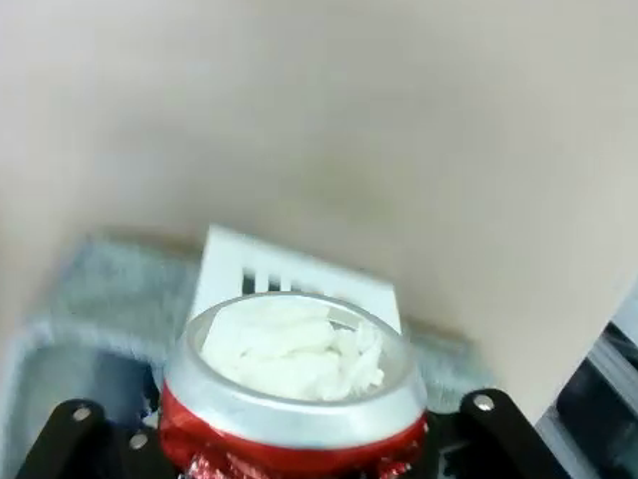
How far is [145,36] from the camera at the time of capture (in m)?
0.225

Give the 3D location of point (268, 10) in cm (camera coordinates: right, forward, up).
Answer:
(-2.2, 22.9, 10.8)

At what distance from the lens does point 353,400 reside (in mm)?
96

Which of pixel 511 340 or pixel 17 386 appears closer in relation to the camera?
pixel 17 386

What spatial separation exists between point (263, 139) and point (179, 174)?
0.149 ft

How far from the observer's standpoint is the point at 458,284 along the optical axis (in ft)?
1.016

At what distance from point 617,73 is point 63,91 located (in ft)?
1.019

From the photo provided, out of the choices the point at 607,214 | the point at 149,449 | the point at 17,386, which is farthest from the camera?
the point at 607,214

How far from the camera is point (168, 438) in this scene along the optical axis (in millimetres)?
99

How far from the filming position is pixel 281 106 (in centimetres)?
24.9

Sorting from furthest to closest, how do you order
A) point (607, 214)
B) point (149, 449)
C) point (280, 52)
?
point (607, 214), point (280, 52), point (149, 449)

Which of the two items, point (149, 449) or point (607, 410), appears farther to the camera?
point (607, 410)

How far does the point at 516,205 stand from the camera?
11.59 inches

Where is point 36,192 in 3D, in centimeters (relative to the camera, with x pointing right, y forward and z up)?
(-14.8, 24.5, 2.4)

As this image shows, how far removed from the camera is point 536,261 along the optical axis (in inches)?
12.36

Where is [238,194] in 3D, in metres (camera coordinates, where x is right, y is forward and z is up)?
(-0.041, 0.264, 0.023)

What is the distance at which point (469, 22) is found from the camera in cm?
24.5

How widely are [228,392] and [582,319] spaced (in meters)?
0.328

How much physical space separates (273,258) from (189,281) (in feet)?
0.160

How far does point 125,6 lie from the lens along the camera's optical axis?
0.711 feet

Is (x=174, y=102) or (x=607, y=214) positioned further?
(x=607, y=214)

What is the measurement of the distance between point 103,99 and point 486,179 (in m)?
0.209

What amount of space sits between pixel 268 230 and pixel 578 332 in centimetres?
24.2
